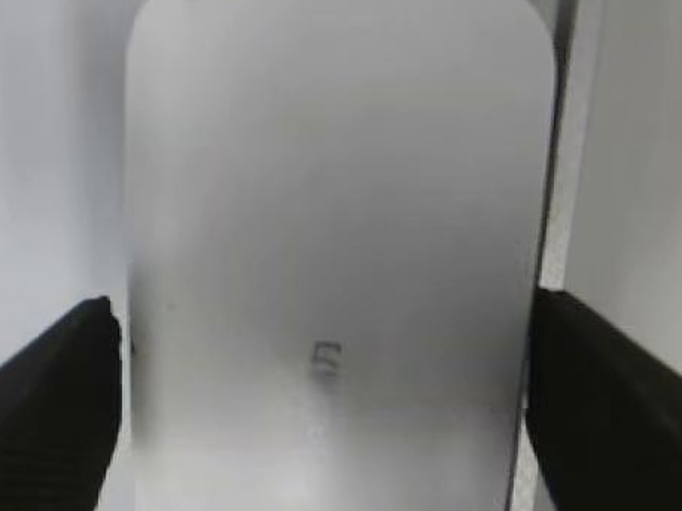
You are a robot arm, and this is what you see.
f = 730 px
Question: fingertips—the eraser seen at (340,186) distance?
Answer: 3.0 cm, roughly.

